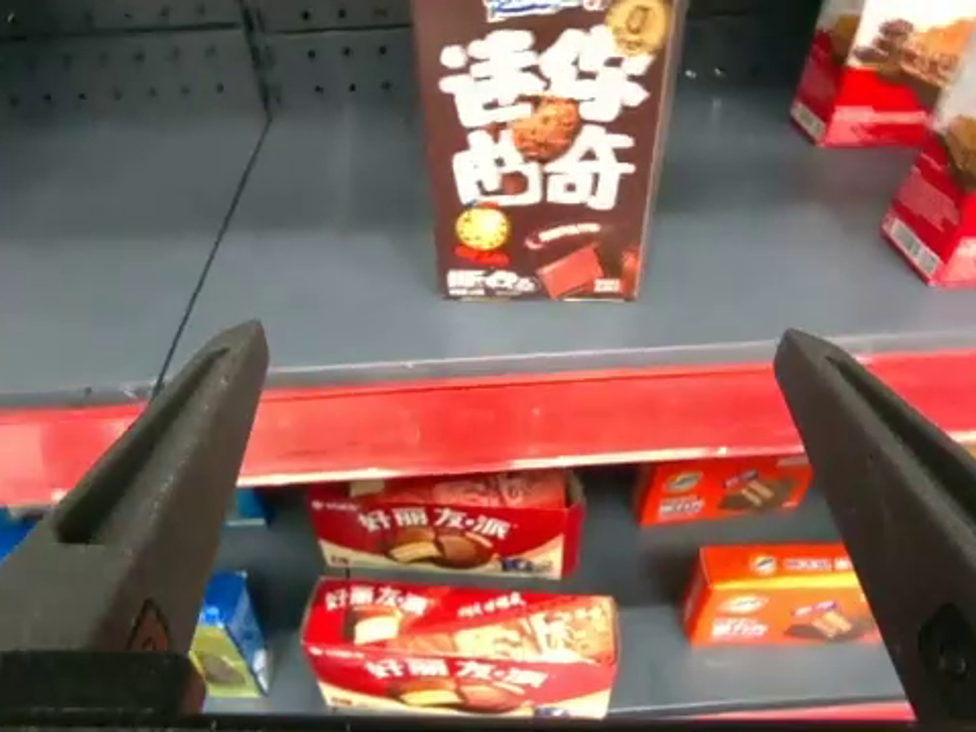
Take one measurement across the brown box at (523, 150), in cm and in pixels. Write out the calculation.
True size ≈ 9.0 cm
Endpoints: (428, 150), (661, 150)
Size in pixels = 661 - 428 = 233 px
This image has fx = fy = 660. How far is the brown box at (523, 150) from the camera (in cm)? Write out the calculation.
Distance from the camera = focal length · true size / size in pixels = 660 · 9.0 / 233 = 25.5 cm
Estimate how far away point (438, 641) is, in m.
0.49
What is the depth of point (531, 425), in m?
0.27
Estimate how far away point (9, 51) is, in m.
0.46
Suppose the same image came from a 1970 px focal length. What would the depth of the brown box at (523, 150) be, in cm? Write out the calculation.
Distance from the camera = focal length · true size / size in pixels = 1970 · 9.0 / 233 = 76.1 cm
